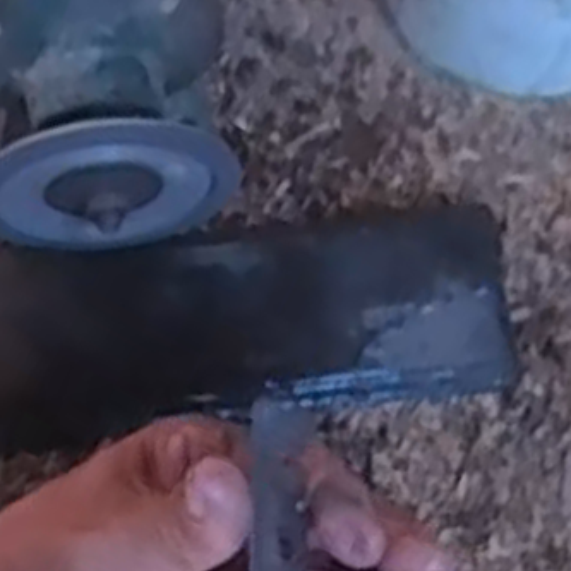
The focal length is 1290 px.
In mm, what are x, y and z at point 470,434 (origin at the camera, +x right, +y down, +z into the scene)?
(96, 78, 685)

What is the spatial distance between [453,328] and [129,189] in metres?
0.186

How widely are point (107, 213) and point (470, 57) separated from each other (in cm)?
26.1

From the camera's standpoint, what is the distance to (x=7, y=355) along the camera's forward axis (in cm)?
65.6

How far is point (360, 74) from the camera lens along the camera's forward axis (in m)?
0.762

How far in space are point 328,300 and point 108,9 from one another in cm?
19.0

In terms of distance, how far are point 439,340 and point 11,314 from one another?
0.220 meters

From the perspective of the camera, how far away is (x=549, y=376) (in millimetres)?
693

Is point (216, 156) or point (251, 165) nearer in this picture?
point (216, 156)

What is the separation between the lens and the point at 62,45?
570 millimetres

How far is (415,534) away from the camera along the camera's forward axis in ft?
1.254

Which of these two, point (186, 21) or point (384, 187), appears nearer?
point (186, 21)

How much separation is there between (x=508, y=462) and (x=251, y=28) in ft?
0.940

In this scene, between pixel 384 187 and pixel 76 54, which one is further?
pixel 384 187

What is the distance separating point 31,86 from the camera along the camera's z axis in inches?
23.02

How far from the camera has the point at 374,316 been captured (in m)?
0.666

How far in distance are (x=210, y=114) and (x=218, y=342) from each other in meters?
0.155

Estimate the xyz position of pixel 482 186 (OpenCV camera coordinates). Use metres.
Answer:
(0.109, -0.055, 0.741)

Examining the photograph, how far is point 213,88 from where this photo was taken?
74.5 centimetres

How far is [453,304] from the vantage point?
2.198 feet

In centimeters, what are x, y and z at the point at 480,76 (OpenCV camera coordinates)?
(10.8, -11.7, 74.8)
